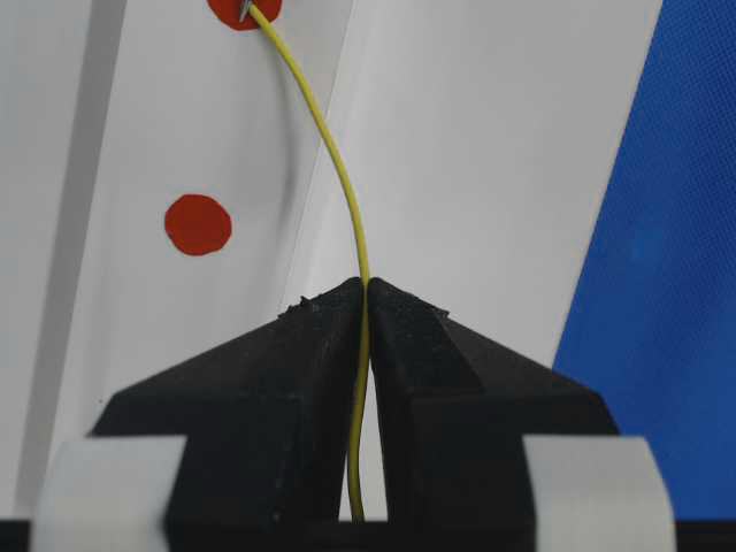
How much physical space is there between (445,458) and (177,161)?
0.454 ft

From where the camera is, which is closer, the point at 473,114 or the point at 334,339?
the point at 334,339

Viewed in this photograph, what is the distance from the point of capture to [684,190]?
228 millimetres

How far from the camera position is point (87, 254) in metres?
0.193

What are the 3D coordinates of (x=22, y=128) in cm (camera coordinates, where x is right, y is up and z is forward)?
(-9.3, 4.0, 20.4)

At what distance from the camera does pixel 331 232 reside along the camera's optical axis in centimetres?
22.2

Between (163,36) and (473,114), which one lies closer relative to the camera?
(163,36)

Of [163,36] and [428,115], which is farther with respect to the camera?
[428,115]

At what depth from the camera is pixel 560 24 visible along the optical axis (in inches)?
8.44

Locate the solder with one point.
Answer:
(359, 242)

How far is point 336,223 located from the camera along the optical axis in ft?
0.728

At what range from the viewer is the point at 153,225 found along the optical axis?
0.626ft

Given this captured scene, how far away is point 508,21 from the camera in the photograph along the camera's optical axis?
213mm

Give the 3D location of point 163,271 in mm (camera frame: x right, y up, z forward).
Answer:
(-51, 0, 194)

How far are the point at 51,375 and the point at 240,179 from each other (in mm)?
91

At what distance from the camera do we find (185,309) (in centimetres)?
19.7

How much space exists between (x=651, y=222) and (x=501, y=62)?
0.229ft

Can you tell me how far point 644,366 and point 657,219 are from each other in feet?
0.161
